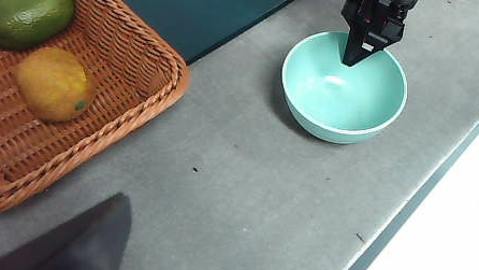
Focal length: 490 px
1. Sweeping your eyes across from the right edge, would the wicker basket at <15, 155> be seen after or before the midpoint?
After.
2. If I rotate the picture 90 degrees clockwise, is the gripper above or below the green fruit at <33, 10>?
Below.
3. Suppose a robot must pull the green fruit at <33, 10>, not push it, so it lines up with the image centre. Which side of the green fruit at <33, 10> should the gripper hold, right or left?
Right.
